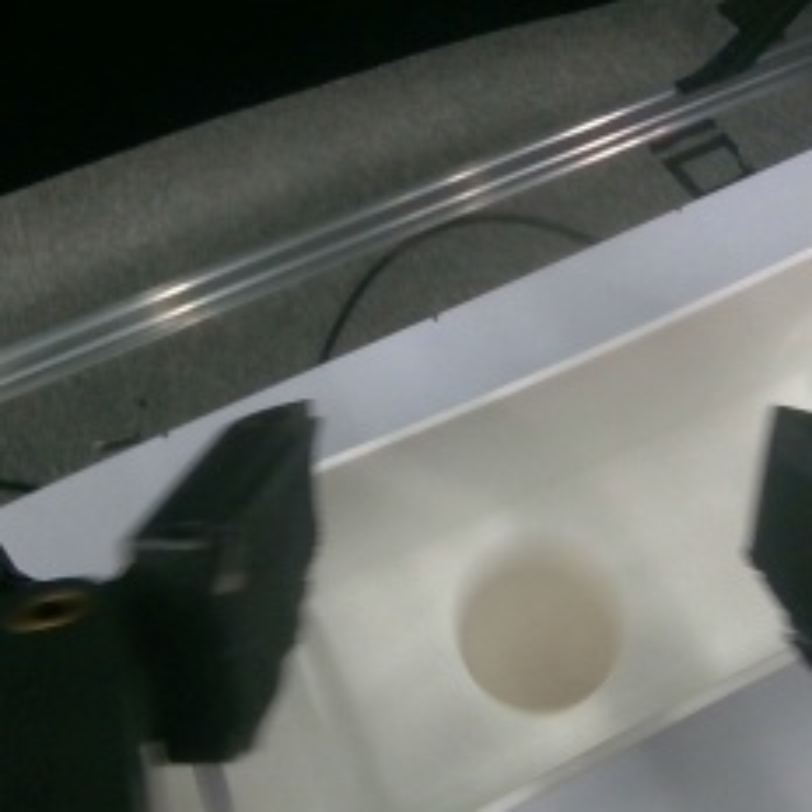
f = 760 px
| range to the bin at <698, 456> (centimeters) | 29 |
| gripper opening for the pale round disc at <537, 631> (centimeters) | 6 |
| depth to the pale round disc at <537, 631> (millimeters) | 273 |
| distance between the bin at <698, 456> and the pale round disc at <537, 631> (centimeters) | 9 |
